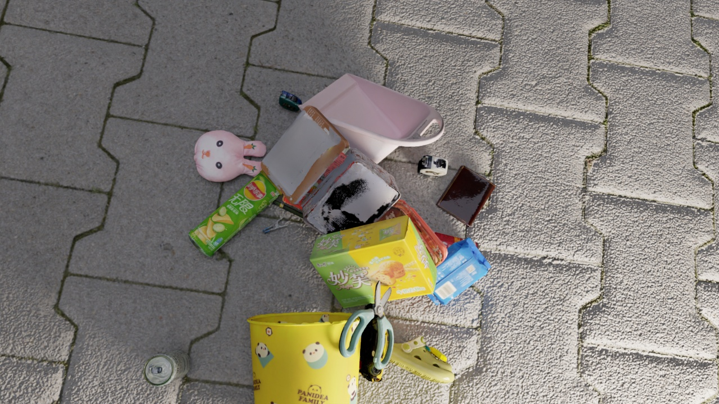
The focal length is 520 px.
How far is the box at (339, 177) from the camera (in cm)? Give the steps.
Opposite edges: (280, 137), (375, 221)
Physical size ≈ 26.2 cm
Size in pixels = √((375 - 280)² + (221 - 137)²) = 127 px
Distance = focal length × physical size / size in pixels = 520 × 26.2 / 127 = 107.3 cm
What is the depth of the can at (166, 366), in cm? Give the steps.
Opposite edges: (143, 373), (190, 363)
Physical size ≈ 9.3 cm
Size in pixels = √((190 - 143)² + (373 - 363)²) = 48 px
Distance = focal length × physical size / size in pixels = 520 × 9.3 / 48 = 100.8 cm
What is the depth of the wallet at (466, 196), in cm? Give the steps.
Opposite edges: (479, 174), (452, 216)
Physical size ≈ 11.8 cm
Size in pixels = √((479 - 452)² + (216 - 174)²) = 50 px
Distance = focal length × physical size / size in pixels = 520 × 11.8 / 50 = 122.7 cm
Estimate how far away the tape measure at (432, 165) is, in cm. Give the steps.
Opposite edges: (417, 165), (447, 165)
Physical size ≈ 7.0 cm
Size in pixels = 447 - 417 = 30 px
Distance = focal length × physical size / size in pixels = 520 × 7.0 / 30 = 121.3 cm
